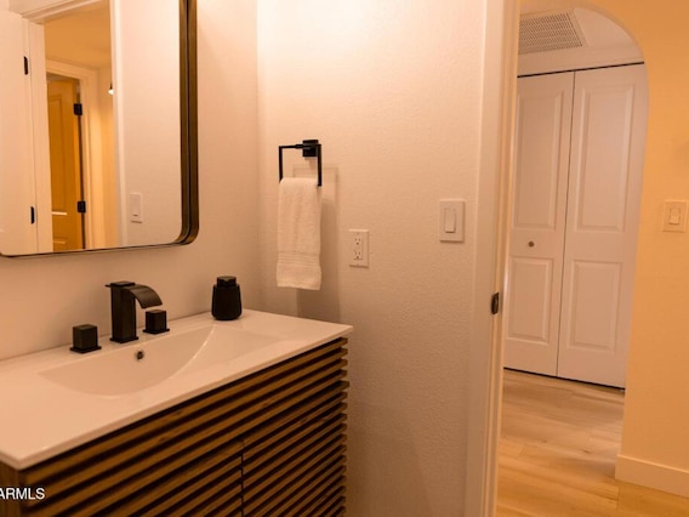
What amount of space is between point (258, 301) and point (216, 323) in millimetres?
383

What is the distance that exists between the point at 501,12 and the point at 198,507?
145 cm

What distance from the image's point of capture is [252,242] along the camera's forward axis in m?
1.89

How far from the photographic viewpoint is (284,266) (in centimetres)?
173

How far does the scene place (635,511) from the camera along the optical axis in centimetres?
215

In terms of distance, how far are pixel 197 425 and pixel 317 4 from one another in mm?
1379

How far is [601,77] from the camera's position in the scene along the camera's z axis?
335cm

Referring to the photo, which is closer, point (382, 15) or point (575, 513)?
point (382, 15)

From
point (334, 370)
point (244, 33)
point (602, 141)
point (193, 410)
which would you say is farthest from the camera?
point (602, 141)

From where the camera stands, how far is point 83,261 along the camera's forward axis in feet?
4.37

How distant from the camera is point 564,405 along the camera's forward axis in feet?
10.5

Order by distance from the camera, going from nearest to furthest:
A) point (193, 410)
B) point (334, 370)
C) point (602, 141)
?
1. point (193, 410)
2. point (334, 370)
3. point (602, 141)

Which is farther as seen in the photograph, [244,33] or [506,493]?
[506,493]

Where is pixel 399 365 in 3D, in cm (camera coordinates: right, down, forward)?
(18, 35, 166)

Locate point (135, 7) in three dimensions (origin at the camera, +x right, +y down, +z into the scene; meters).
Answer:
(-0.60, -0.72, 1.46)

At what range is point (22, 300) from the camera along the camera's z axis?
1206 millimetres

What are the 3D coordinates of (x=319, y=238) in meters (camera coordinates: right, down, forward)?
(-0.08, -0.07, 1.70)

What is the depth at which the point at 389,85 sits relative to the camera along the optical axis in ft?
5.26

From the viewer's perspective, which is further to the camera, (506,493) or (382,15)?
(506,493)

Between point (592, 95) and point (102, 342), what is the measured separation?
131 inches

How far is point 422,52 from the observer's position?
154cm

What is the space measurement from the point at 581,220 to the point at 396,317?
2.39m

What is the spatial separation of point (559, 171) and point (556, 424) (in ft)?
5.52
